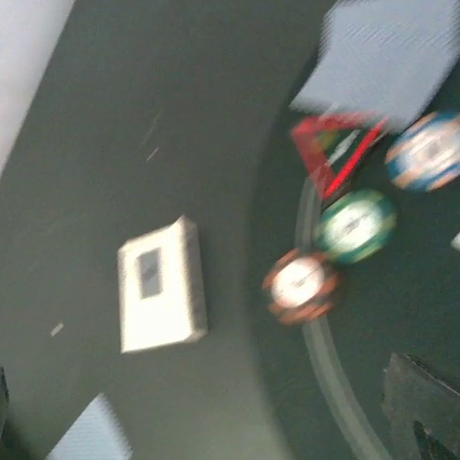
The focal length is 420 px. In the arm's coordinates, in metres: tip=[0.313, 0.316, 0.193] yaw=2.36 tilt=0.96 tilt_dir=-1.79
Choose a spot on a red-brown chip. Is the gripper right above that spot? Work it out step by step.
Red-brown chip: pixel (302, 283)
Spot straight below the gripper: (395, 370)
Error right in the picture ≈ -0.042 m
Error up in the picture ≈ 0.051 m
Picture right, in the arm's axes = (cos(yaw), sin(yaw)) = (cos(2.36), sin(2.36)) = (-0.710, 0.704)
Picture up, in the arm's axes = (-sin(yaw), cos(yaw)) = (-0.704, -0.710)
Move = error right × picture right + error up × picture up = -0.042 × (-0.710, 0.704) + 0.051 × (-0.704, -0.710) = (-0.006, -0.066) m
Goal = tip + move = (0.313, 0.316) + (-0.006, -0.066) = (0.307, 0.250) m
Distance to move = √((-0.006)² + (-0.066)²) = 0.066 m
Lined up (within 0.02 m)? 0.066 ≥ 0.02, so no
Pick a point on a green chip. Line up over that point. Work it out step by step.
Green chip: pixel (356, 224)
Spot straight below the gripper: (395, 370)
Error right in the picture ≈ -0.007 m
Error up in the picture ≈ 0.084 m
Picture right, in the arm's axes = (cos(yaw), sin(yaw)) = (cos(2.36), sin(2.36)) = (-0.710, 0.704)
Picture up, in the arm's axes = (-sin(yaw), cos(yaw)) = (-0.704, -0.710)
Move = error right × picture right + error up × picture up = -0.007 × (-0.710, 0.704) + 0.084 × (-0.704, -0.710) = (-0.054, -0.065) m
Goal = tip + move = (0.313, 0.316) + (-0.054, -0.065) = (0.259, 0.251) m
Distance to move = √((-0.054)² + (-0.065)²) = 0.085 m
Lined up before moving (within 0.02 m)? 0.085 ≥ 0.02, so no
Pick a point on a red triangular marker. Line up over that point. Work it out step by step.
Red triangular marker: pixel (337, 148)
Spot straight below the gripper: (395, 370)
Error right in the picture ≈ -0.013 m
Error up in the picture ≈ 0.138 m
Picture right, in the arm's axes = (cos(yaw), sin(yaw)) = (cos(2.36), sin(2.36)) = (-0.710, 0.704)
Picture up, in the arm's axes = (-sin(yaw), cos(yaw)) = (-0.704, -0.710)
Move = error right × picture right + error up × picture up = -0.013 × (-0.710, 0.704) + 0.138 × (-0.704, -0.710) = (-0.088, -0.107) m
Goal = tip + move = (0.313, 0.316) + (-0.088, -0.107) = (0.225, 0.209) m
Distance to move = √((-0.088)² + (-0.107)²) = 0.139 m
Lined up before moving (within 0.02 m)? 0.139 ≥ 0.02, so no
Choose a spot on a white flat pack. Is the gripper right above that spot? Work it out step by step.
White flat pack: pixel (157, 285)
Spot straight below the gripper: (395, 370)
Error right in the picture ≈ -0.162 m
Error up in the picture ≈ 0.064 m
Picture right, in the arm's axes = (cos(yaw), sin(yaw)) = (cos(2.36), sin(2.36)) = (-0.710, 0.704)
Picture up, in the arm's axes = (-sin(yaw), cos(yaw)) = (-0.704, -0.710)
Move = error right × picture right + error up × picture up = -0.162 × (-0.710, 0.704) + 0.064 × (-0.704, -0.710) = (0.070, -0.159) m
Goal = tip + move = (0.313, 0.316) + (0.070, -0.159) = (0.383, 0.157) m
Distance to move = √(0.070² + (-0.159)²) = 0.174 m
Lined up (within 0.02 m)? 0.174 ≥ 0.02, so no
